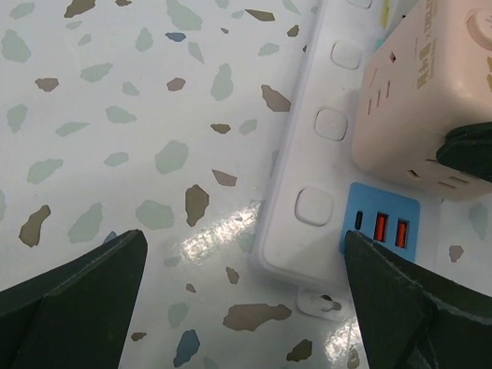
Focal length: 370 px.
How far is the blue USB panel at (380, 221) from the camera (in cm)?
16.7
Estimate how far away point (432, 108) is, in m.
0.102
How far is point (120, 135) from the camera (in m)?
0.185
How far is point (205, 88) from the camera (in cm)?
20.1
